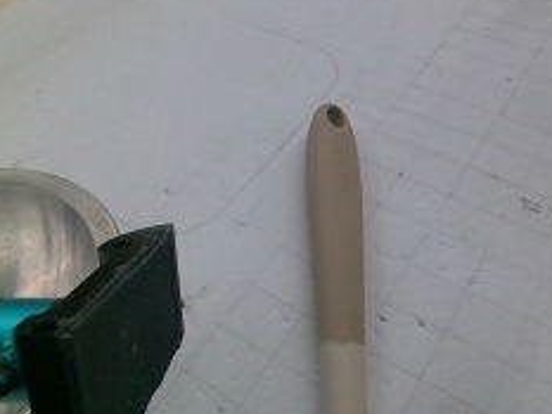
Input: Of pixel [491, 382] and pixel [230, 126], which one is farther from the camera?
Output: pixel [230, 126]
Input: Is pixel [496, 223] more remote from the camera than pixel [81, 24]?
Output: nope
Input: Distance of the handle at [339, 275] from the lens?
Output: 185 mm
Input: How far into the scene is pixel [195, 277], counting from the camera?
Output: 204 mm
Input: Distance of pixel [432, 50] from the lens?
Output: 278 mm
Input: I'd like the distance from the camera to pixel [249, 91].
Output: 272 mm
